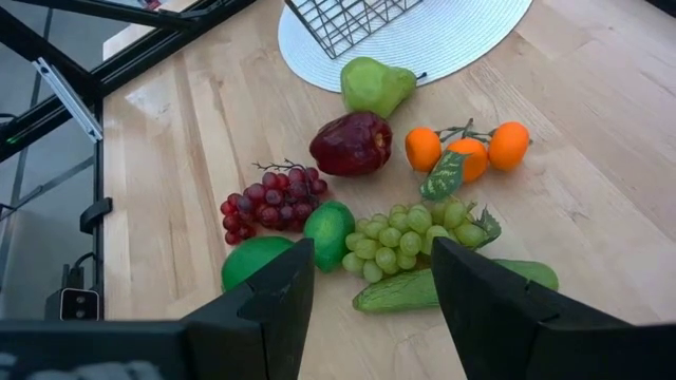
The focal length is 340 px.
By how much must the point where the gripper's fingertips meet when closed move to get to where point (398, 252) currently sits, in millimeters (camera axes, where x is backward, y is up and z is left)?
(-177, -33, -39)

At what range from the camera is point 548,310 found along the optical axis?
0.06 metres

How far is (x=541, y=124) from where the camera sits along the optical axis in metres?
0.34

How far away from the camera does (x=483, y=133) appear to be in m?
0.36

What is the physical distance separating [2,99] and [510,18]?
370.3 cm

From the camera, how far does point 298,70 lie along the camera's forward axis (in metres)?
0.49

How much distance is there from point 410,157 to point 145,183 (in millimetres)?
395

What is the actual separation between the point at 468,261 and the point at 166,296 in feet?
1.36

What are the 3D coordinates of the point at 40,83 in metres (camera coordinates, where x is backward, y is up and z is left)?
(-2.592, 0.828, 2.290)

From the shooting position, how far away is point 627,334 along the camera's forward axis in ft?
0.14

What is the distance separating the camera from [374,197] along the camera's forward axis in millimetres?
367

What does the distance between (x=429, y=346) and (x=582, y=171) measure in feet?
0.69

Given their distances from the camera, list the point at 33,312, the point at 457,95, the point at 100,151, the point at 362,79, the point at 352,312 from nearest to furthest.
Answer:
the point at 352,312 < the point at 362,79 < the point at 457,95 < the point at 100,151 < the point at 33,312

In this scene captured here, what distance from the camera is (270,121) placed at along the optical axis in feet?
1.53

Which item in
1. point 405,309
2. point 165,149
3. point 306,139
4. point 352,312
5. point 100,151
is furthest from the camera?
point 100,151

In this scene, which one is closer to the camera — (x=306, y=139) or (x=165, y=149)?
(x=306, y=139)

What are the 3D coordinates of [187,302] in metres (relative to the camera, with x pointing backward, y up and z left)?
(-0.391, -0.127, 0.175)

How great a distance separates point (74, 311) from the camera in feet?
1.29

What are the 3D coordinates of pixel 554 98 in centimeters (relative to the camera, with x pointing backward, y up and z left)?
(-34.5, 9.5, -21.9)

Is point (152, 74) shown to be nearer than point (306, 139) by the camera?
No

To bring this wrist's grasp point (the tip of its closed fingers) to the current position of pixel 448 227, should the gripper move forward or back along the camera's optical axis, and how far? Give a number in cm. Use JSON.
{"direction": "forward", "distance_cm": 17.0}

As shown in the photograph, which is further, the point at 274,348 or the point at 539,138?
the point at 539,138

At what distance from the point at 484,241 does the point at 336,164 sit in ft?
0.52

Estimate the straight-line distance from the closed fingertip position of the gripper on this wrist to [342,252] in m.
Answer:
0.22

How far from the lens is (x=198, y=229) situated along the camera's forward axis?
0.43 meters

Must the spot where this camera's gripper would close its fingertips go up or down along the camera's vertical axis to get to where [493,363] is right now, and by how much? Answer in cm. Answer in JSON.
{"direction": "down", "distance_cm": 1.7}

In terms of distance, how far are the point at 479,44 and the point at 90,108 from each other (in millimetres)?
665
